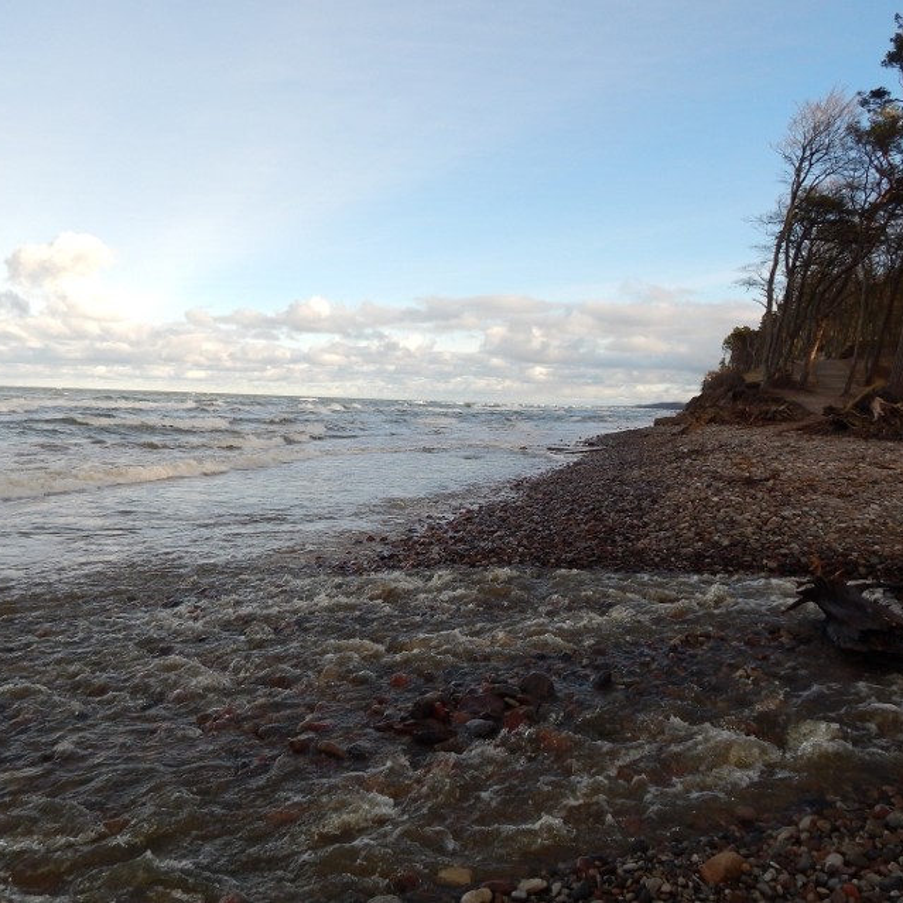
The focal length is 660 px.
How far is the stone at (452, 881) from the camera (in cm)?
329.7
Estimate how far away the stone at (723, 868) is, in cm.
316.4
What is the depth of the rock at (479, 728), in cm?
467.2
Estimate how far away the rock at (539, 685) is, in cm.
520.3
